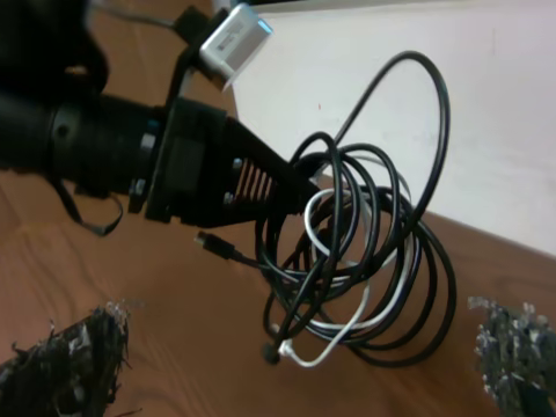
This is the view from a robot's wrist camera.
Depth-wise, of the surface at (x=483, y=110) and the surface at (x=156, y=231), the nearer is the surface at (x=483, y=110).
Seen from the camera, the surface at (x=496, y=166) lies at a depth of 22.4 inches.
Looking through the camera, the surface at (x=351, y=85) is about 28.8 inches away.
The surface at (x=507, y=123) appears at a camera distance of 20.9 inches.
The distance between the lens and the surface at (x=99, y=257) is 29.1 inches.
